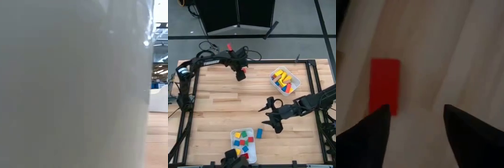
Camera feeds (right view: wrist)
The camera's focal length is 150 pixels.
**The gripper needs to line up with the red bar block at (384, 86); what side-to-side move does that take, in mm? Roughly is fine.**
32 to the left

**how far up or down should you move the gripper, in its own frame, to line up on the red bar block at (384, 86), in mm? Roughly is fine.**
1 up

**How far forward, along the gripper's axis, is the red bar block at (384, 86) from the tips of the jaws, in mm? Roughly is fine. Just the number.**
51

